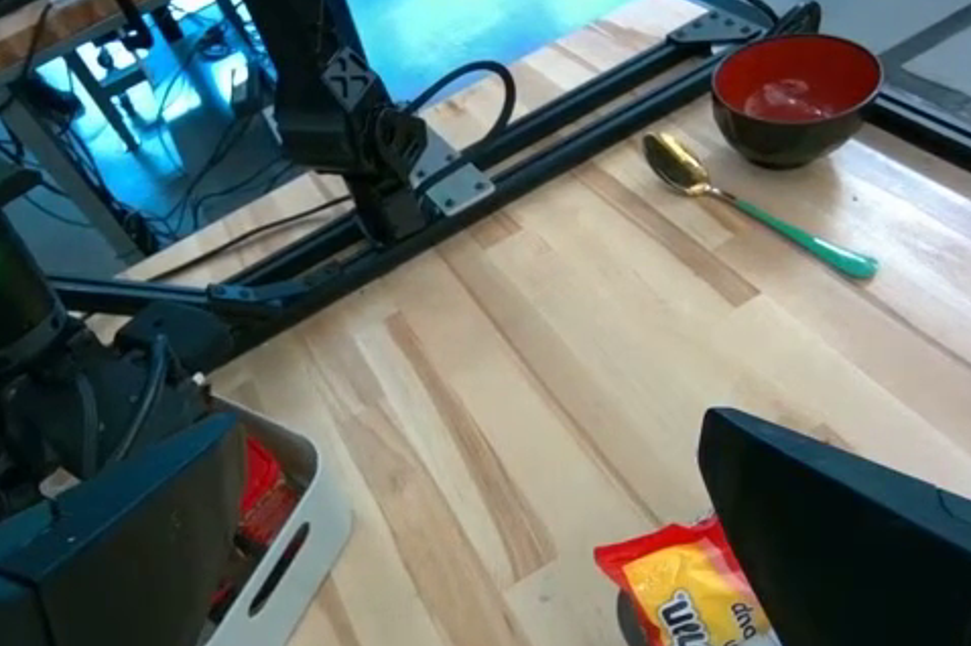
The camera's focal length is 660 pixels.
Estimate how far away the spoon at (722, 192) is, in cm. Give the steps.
True size ≈ 19.4 cm
Endpoints: (644, 145), (865, 279)
Apparent size = √((865 − 644)² + (279 − 145)²) = 258 px
Depth = focal length × true size ÷ apparent size = 660 × 19.4 ÷ 258 = 49.6 cm
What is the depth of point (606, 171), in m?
0.575
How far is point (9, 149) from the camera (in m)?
1.506
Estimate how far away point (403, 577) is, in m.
0.406
